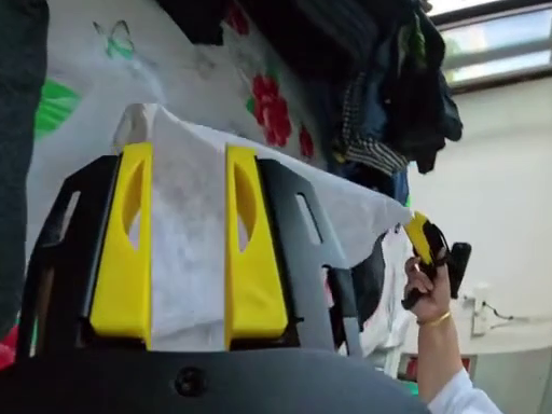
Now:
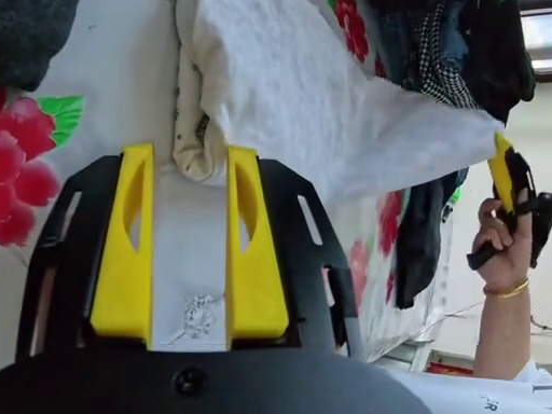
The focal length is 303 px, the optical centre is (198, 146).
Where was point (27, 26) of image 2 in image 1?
[3, 321]
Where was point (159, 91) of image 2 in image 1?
hidden
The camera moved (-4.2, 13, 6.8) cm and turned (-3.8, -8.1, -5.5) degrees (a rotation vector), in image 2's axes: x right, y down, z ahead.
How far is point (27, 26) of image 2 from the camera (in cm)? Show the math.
In image 1: (3, 321)
Lens distortion: too large to triangulate
Estimated depth: about 9.8 cm
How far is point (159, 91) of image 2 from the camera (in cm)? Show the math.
In image 1: hidden, so can't triangulate
Estimated depth: about 19.3 cm
